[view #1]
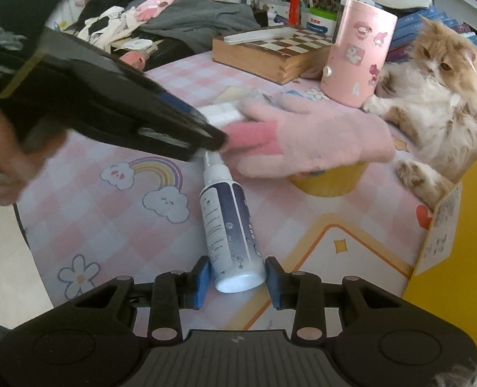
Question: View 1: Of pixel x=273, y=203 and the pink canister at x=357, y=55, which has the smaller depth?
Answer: Pixel x=273, y=203 is in front.

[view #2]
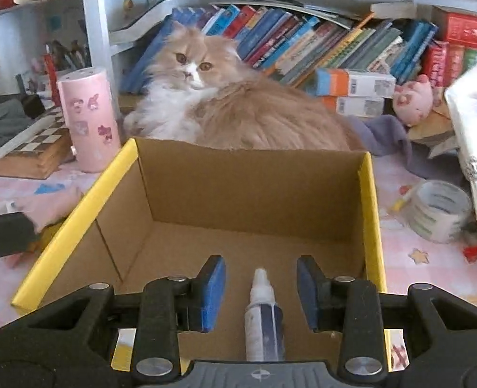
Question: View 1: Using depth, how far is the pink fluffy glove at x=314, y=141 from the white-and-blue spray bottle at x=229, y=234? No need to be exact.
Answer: Roughly 0.10 meters.

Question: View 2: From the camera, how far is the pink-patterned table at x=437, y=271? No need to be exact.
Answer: 0.35 meters, roughly.

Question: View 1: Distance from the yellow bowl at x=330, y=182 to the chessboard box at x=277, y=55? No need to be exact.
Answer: Straight line: 0.23 meters.

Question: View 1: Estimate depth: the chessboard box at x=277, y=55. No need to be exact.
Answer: Looks like 0.32 meters.

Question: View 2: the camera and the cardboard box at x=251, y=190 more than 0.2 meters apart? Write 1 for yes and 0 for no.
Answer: 1

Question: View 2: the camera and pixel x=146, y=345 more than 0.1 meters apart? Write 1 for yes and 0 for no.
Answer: 0

